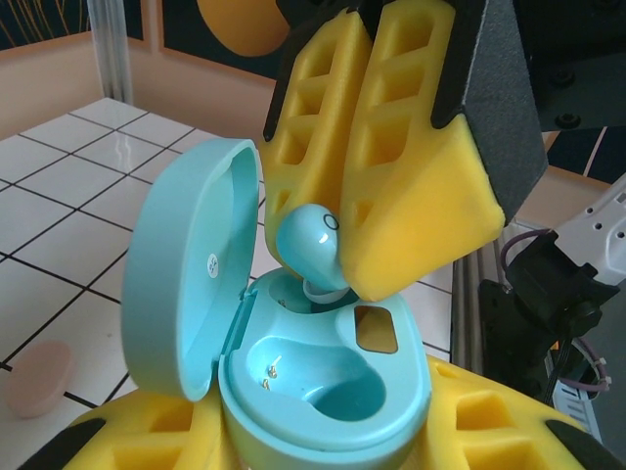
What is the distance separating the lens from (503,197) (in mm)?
84

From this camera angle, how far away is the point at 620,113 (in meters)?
0.107

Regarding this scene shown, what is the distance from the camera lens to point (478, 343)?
1.512 feet

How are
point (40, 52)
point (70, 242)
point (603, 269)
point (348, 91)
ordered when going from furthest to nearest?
point (40, 52) > point (70, 242) > point (603, 269) > point (348, 91)

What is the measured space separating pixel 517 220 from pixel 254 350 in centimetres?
73.5

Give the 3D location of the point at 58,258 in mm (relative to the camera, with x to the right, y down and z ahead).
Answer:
(-287, 25, 435)

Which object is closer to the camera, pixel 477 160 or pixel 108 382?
pixel 477 160

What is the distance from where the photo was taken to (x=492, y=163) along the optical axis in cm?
7.8

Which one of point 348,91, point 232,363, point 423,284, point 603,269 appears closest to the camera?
point 232,363

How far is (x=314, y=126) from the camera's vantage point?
0.311 ft

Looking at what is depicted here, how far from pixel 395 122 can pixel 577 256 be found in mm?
361

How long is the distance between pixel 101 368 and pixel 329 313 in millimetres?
347

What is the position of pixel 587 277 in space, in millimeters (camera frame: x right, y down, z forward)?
(250, 37, 347)

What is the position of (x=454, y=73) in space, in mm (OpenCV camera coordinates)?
(26, -30, 71)

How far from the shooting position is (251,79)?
703mm

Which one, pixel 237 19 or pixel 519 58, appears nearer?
pixel 519 58

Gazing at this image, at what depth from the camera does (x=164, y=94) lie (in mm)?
770

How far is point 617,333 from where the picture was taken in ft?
1.746

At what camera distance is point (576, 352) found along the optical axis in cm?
47.4

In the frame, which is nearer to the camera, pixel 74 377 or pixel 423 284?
pixel 74 377

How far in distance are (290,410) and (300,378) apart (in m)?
0.013

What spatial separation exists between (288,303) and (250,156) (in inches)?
1.39

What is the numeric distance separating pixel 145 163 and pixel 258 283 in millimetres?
586
